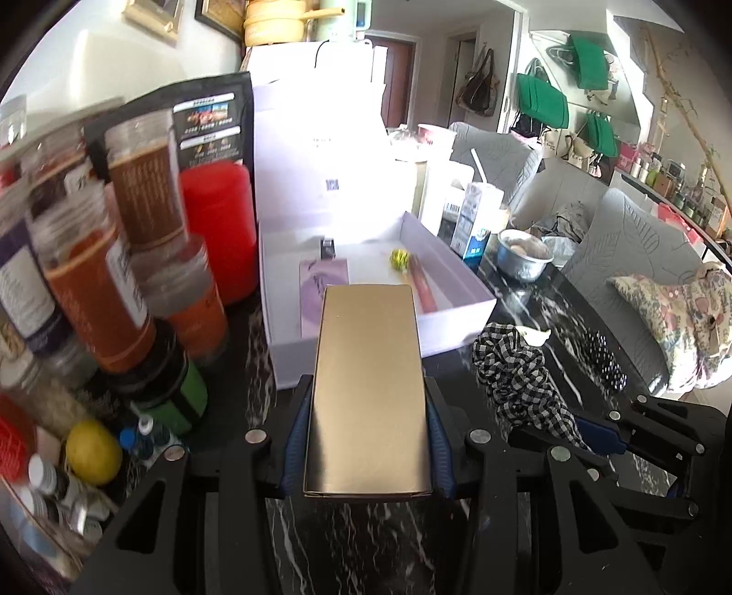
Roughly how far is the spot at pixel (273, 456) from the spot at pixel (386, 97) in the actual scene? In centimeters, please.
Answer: 416 cm
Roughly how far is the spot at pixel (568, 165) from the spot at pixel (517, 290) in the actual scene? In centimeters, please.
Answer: 224 cm
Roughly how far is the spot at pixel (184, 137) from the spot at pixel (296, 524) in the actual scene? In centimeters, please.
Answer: 42 cm
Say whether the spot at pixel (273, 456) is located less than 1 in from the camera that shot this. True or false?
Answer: false
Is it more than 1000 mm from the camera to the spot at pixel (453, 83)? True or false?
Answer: true
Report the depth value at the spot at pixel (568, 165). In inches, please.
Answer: 64 in
